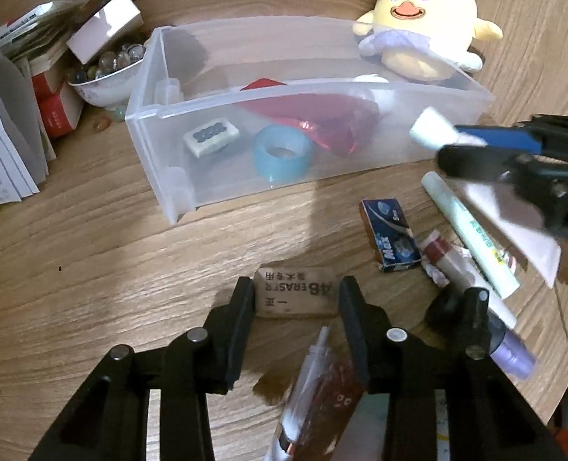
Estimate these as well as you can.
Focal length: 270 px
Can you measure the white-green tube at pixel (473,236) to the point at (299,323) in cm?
The direct distance between the white-green tube at pixel (473,236) and the point at (299,323) works out to 12.0 centimetres.
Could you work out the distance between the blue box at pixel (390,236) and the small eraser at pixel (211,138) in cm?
A straight line from the blue box at pixel (390,236) to the small eraser at pixel (211,138) would be 11.3 centimetres long.
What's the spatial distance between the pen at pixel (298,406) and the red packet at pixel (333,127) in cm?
The vector from the pen at pixel (298,406) to the red packet at pixel (333,127) has a length of 14.0 centimetres.
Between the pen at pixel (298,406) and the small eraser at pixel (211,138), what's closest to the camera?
In this photo, of the pen at pixel (298,406) and the small eraser at pixel (211,138), the one closer to the camera is the pen.
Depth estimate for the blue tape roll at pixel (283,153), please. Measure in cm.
From where the picture was taken, the blue tape roll at pixel (283,153) is about 14.5 centimetres away.
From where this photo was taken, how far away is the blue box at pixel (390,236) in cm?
By my estimate, the blue box at pixel (390,236) is 15.0 centimetres from the camera.
